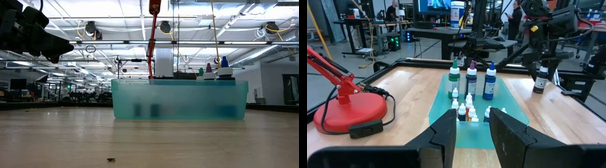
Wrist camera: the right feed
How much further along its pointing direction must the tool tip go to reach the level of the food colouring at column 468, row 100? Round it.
Roughly 25 cm.

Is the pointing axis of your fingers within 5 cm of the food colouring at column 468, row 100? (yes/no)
No.

